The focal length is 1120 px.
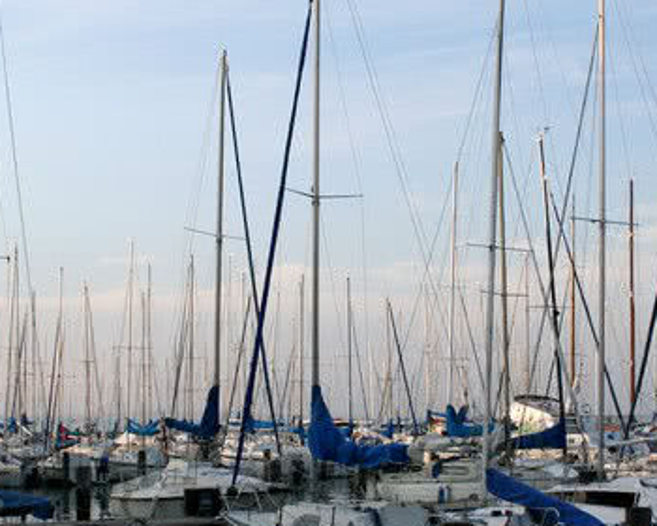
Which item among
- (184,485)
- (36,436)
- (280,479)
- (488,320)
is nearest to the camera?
(488,320)

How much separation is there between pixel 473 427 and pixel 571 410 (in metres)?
7.49

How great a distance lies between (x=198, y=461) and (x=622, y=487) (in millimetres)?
16150

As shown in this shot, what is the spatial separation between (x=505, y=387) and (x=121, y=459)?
28652 mm

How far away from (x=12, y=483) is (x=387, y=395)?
31895 millimetres

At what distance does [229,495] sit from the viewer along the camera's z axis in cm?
2762

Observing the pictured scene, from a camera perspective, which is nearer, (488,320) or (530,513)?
(530,513)

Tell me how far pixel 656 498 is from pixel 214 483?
15416 mm

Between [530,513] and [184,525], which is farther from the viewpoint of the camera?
[184,525]

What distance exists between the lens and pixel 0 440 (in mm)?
66274

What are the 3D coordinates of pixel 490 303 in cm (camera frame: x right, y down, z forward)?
(414, 103, 2839)

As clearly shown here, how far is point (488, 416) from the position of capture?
86.6 ft

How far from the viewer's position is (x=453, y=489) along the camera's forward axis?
1390 inches

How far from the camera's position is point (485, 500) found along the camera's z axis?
25708mm

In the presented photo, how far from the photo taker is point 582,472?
31065 millimetres

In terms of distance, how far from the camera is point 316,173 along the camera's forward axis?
95.9 ft

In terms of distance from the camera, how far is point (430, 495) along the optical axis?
35020 mm

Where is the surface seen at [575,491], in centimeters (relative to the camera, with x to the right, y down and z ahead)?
(576, 533, 2576)

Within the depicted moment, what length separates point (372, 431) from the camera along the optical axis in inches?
2961

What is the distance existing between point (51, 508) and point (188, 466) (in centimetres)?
1545

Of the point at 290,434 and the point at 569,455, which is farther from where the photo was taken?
the point at 290,434

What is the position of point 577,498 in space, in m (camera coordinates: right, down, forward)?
(5.79, 5.48, 25.67)

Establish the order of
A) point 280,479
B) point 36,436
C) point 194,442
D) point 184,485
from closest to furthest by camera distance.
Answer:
point 184,485 → point 194,442 → point 280,479 → point 36,436
